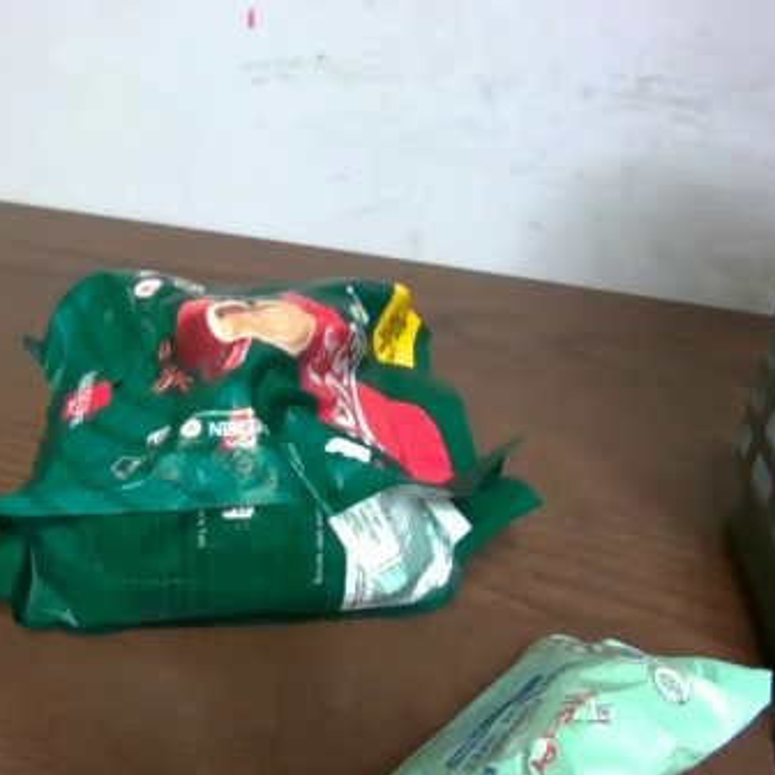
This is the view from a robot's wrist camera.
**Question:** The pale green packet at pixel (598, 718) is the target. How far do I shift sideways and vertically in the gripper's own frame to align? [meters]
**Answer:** You'd move 0.088 m right and 0.100 m down.

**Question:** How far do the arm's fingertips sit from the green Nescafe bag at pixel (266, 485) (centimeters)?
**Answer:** Looks like 18.1 cm.

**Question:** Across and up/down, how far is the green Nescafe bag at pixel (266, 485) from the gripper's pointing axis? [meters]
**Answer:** Go 0.010 m left and 0.072 m down.

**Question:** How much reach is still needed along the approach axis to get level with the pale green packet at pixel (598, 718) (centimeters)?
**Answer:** Roughly 8.4 cm ahead of the tips.

